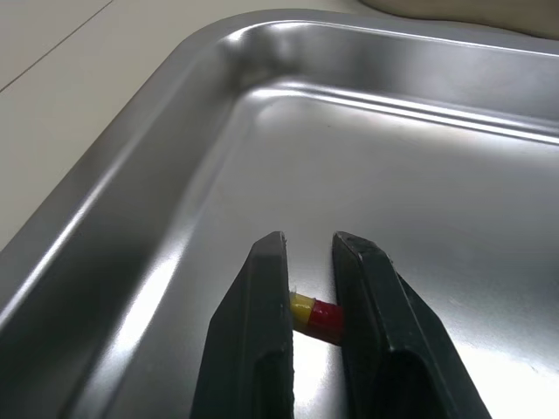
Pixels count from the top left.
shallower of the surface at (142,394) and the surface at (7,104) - the surface at (142,394)
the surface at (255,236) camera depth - 0.108 m
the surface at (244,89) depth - 0.142 m
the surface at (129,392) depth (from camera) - 0.082 m
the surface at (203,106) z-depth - 0.123 m
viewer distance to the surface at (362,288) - 0.072 m
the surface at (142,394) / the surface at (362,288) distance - 0.059 m
